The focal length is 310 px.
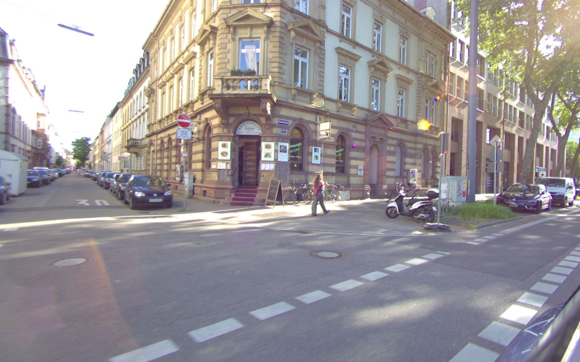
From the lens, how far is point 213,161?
52.0ft

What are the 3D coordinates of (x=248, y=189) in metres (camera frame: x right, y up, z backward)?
(-2.10, -0.40, -15.36)

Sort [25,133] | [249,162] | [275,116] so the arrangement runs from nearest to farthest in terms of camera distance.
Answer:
[275,116] → [249,162] → [25,133]

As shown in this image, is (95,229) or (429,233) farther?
(429,233)

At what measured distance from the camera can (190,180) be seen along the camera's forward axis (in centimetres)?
1813

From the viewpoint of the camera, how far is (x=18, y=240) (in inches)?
259

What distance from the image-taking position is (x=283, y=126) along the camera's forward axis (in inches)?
596

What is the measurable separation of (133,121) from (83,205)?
28.4 m

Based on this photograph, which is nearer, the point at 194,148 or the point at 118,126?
the point at 194,148

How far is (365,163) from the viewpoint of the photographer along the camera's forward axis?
19.6m

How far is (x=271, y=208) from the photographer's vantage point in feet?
43.6

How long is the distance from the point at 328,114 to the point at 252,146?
4.67 meters

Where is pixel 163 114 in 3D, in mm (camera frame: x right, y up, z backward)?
(-10946, 5563, -26320)

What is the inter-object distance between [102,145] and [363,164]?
7766 cm

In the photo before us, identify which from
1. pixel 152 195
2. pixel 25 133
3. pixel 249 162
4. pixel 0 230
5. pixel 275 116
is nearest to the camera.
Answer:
pixel 0 230

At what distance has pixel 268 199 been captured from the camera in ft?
49.0

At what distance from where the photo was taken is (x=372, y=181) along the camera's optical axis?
70.8 feet

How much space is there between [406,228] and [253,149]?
33.6 feet

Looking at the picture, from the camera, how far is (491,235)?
8.55m

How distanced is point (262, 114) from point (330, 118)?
14.6 feet

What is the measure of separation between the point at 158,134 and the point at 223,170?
1484cm

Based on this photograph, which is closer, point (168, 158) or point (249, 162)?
point (249, 162)

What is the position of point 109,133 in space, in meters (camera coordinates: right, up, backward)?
(-39.49, 10.02, -66.55)
